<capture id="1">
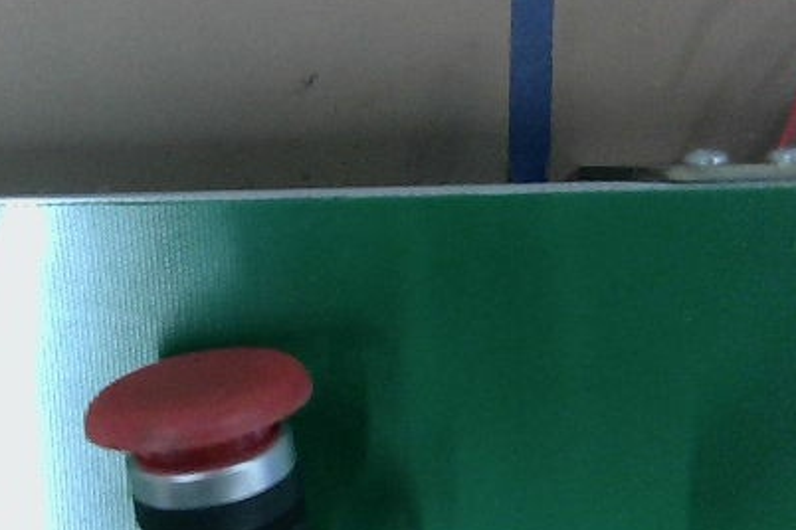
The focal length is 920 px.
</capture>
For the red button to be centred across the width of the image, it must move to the right.
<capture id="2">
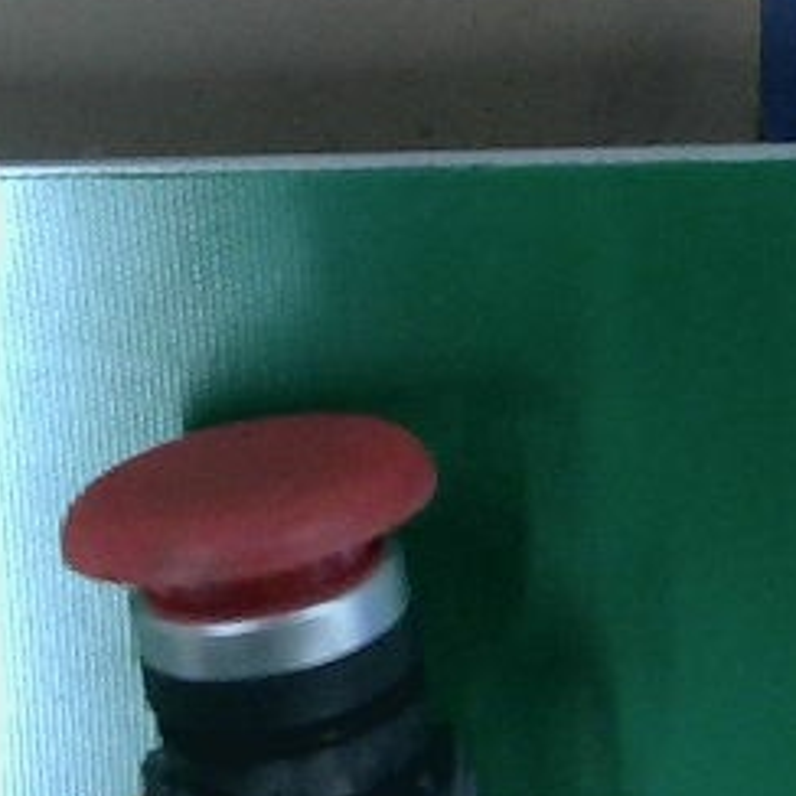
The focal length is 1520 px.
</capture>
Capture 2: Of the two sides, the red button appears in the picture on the left.
